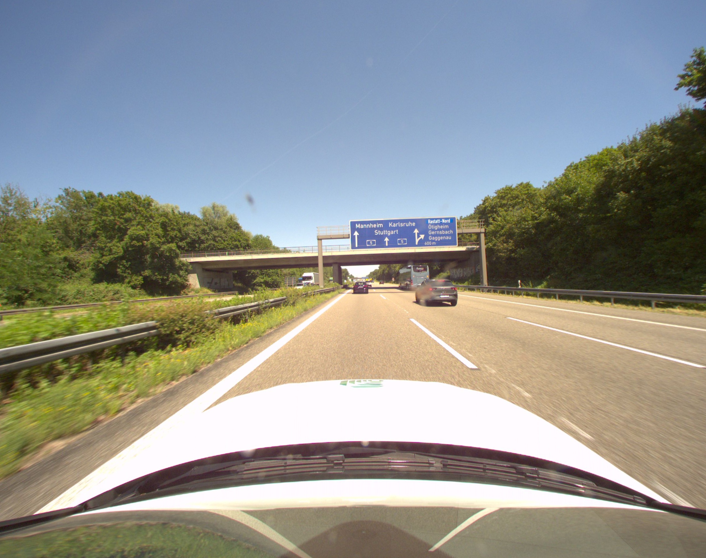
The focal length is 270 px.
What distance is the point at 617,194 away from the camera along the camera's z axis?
16.2m

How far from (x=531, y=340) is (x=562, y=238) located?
2280cm

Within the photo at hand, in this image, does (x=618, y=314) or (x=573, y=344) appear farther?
(x=618, y=314)

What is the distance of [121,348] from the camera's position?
5.27 metres

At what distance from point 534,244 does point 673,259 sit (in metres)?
12.5

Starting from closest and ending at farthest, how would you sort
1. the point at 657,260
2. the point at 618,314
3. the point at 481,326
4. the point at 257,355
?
1. the point at 257,355
2. the point at 481,326
3. the point at 618,314
4. the point at 657,260

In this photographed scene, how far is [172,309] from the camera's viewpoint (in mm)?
6209

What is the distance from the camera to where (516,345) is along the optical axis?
19.5 ft

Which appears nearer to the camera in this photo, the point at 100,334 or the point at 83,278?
the point at 100,334

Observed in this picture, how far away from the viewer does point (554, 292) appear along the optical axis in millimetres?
18030

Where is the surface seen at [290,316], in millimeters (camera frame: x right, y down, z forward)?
(-2611, 1541, 11319)

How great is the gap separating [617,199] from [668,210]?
2.58 metres

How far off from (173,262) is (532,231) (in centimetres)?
4868

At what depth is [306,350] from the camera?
5968 millimetres

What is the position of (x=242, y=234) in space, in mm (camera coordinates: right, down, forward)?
(-28687, -11417, 70458)

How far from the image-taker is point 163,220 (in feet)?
133

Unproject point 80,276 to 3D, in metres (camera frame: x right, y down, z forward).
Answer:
(-39.70, -0.32, 39.97)

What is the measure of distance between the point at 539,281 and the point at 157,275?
4798 centimetres

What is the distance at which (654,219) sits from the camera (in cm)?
1498

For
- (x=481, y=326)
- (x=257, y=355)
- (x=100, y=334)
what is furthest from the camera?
(x=481, y=326)

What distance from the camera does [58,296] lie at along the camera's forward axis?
26309 mm

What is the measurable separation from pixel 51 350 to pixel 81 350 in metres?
0.34
